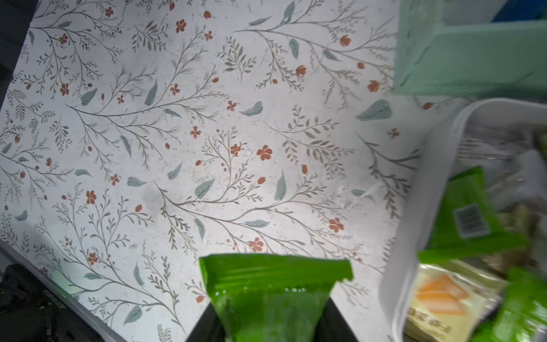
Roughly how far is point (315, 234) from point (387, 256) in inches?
2.76

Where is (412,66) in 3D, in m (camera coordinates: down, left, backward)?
(-0.077, -0.111, -0.177)

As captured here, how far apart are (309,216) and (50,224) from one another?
1.231 feet

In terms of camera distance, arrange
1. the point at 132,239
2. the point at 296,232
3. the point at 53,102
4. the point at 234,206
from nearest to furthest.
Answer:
the point at 296,232, the point at 234,206, the point at 132,239, the point at 53,102

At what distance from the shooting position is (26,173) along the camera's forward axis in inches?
13.42

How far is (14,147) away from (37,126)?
0.056 metres

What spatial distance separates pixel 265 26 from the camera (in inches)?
10.52

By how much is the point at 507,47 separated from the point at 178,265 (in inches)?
13.55

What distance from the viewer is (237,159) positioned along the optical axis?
257mm

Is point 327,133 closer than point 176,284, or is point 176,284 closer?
point 327,133

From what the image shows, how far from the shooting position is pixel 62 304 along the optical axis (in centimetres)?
30.0

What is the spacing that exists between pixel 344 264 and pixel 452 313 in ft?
0.517

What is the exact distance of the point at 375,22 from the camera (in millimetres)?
236

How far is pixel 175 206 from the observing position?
10.70 inches

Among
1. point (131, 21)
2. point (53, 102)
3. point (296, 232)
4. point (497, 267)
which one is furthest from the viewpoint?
point (53, 102)

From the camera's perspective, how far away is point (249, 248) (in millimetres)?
243

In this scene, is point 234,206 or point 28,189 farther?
point 28,189

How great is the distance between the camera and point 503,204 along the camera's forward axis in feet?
0.545

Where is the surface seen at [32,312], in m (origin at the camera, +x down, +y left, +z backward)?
(0.173, 0.316, -0.284)

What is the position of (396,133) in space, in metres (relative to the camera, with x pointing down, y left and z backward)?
(-0.035, -0.123, -0.221)

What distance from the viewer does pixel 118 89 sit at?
1.026 feet

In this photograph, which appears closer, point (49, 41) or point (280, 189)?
point (280, 189)

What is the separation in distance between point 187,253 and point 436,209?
253mm
